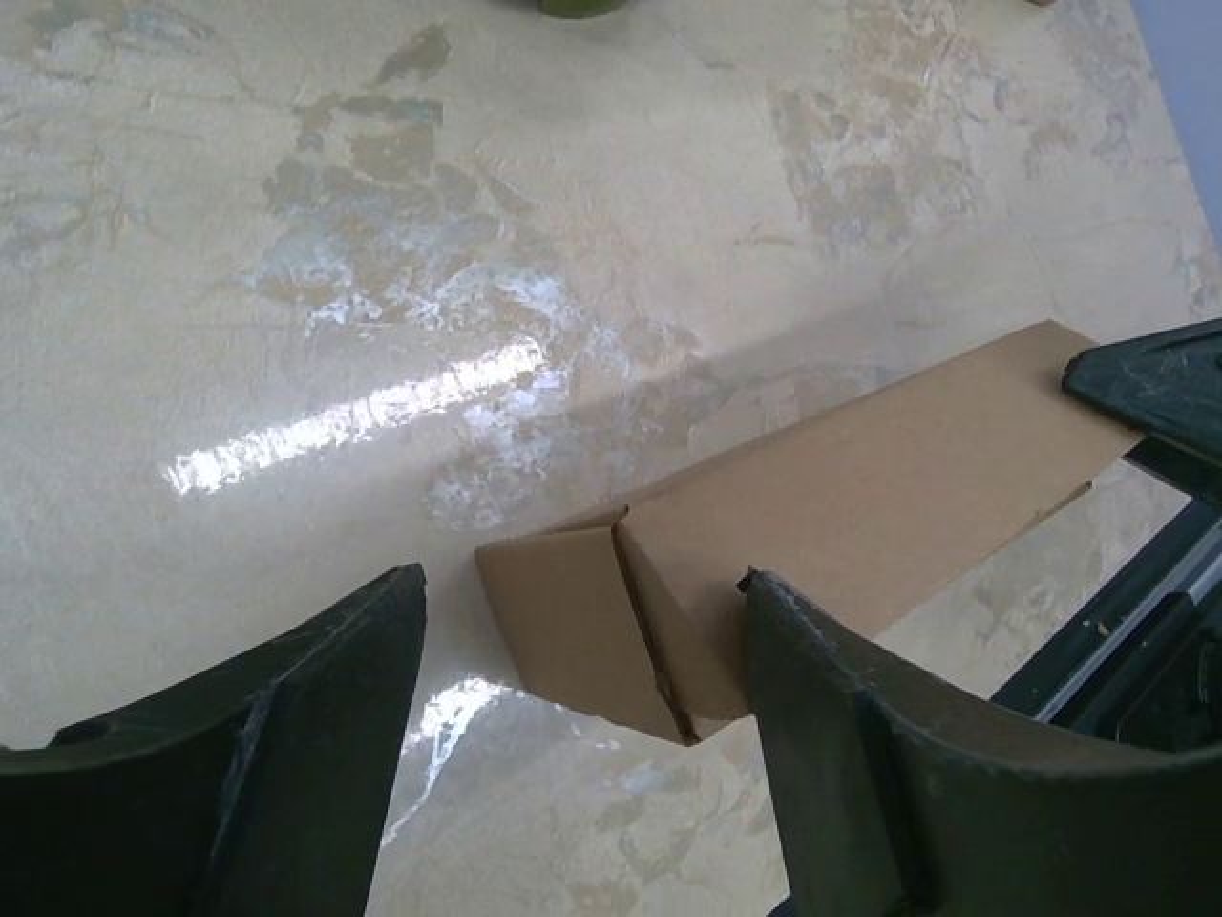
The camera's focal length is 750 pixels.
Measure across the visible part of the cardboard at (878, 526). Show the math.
Physical span ≈ 19.0 cm
Edge pixels: (519, 672), (1123, 428)
Apparent span = √((1123 − 519)² + (672 − 428)²) = 651 px
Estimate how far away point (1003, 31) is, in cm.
43.3
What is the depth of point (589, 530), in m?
0.165
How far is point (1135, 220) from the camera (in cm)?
47.9
